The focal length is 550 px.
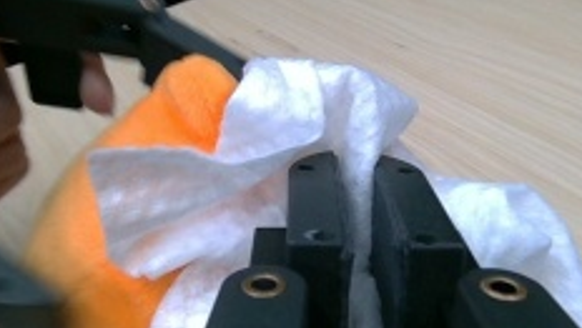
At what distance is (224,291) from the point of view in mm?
67

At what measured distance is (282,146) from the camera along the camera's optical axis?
10.2cm

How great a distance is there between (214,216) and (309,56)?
12.39 inches

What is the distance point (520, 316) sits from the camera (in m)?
0.062

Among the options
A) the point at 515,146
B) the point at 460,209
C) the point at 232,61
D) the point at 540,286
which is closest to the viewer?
the point at 540,286

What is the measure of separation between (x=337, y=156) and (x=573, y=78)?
29.0cm

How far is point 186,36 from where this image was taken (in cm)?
15.8

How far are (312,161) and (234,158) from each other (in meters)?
0.015

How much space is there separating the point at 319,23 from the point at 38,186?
250 millimetres

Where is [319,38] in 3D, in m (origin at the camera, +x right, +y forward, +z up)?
(0.023, 0.427, 0.099)

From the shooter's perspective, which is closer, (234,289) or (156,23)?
(234,289)

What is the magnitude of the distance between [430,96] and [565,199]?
4.38 inches

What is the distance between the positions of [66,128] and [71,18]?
23.5cm

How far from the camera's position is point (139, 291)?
97mm

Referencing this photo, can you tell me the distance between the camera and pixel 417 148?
30.4 cm

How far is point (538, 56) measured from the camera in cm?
36.4

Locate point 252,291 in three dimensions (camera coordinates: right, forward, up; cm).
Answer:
(-0.5, 6.8, -1.6)

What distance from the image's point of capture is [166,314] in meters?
0.094

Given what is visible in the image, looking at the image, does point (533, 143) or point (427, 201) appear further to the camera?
point (533, 143)

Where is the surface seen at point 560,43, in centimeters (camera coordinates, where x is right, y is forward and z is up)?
(18.6, 37.1, 8.3)

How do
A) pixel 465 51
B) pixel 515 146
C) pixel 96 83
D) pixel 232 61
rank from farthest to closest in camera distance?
pixel 465 51 > pixel 515 146 > pixel 96 83 > pixel 232 61

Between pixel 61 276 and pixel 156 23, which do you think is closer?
pixel 61 276

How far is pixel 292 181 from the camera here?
0.298ft
